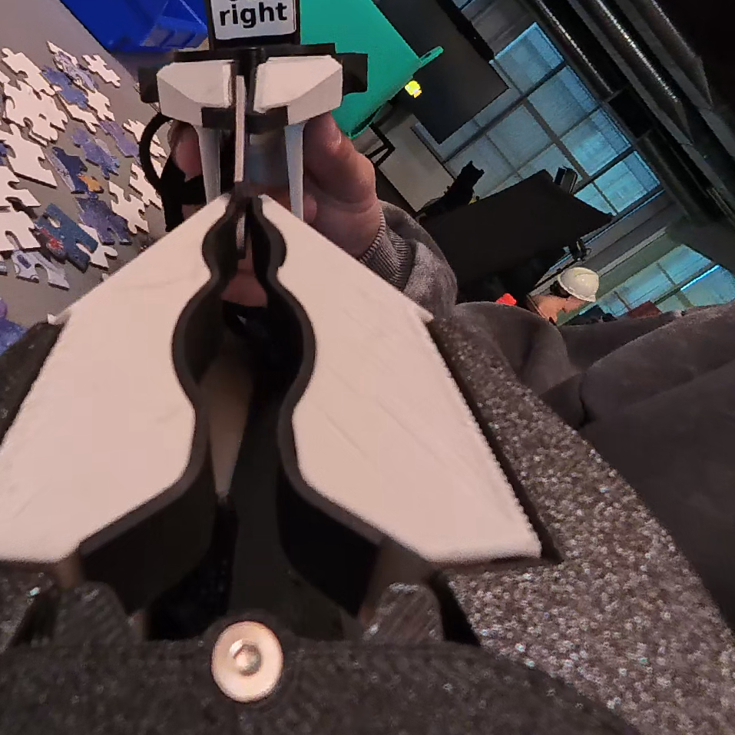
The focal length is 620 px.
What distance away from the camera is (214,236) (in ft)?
0.363

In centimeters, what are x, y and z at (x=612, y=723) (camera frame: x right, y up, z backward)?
(1.8, -2.6, -5.8)

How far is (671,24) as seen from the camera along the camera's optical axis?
4672 millimetres

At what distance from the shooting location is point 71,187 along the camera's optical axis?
0.299 meters

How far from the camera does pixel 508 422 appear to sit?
0.086m

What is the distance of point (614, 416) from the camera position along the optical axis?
14.58 inches

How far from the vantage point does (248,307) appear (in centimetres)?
32.7

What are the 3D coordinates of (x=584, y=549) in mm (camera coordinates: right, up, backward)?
(21, -18, -74)

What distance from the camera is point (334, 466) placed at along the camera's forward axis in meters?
0.076

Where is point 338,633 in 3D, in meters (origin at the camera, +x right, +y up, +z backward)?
(-0.015, -0.095, -0.253)

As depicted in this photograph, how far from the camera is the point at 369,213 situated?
0.304 m

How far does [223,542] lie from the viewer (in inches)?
9.74
